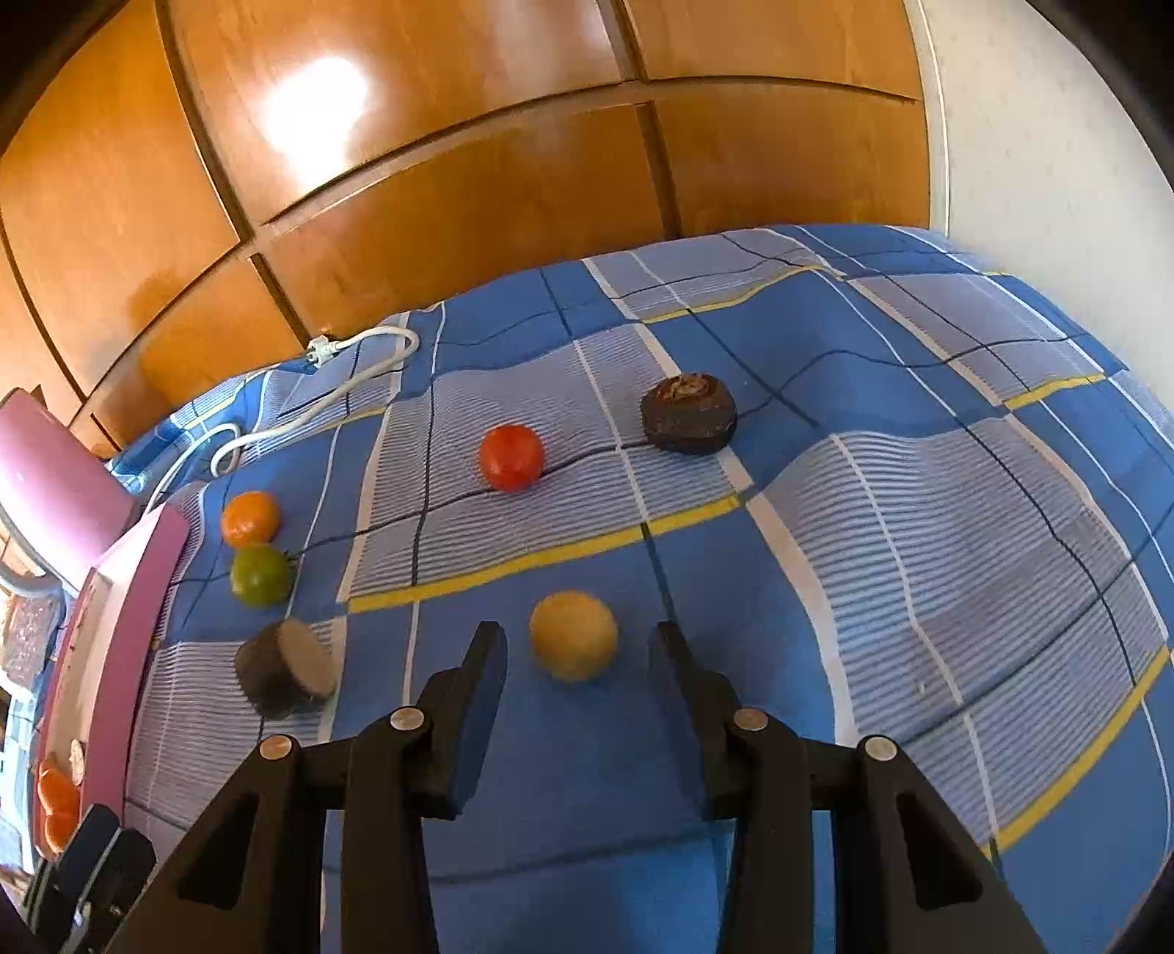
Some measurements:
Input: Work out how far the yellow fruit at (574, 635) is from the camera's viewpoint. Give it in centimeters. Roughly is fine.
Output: 12 cm
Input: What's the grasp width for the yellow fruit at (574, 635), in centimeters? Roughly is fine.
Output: 3 cm
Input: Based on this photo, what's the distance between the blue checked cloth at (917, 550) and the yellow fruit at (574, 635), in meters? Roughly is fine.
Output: 0.12 m
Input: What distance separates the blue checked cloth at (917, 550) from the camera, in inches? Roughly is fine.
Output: 5 in
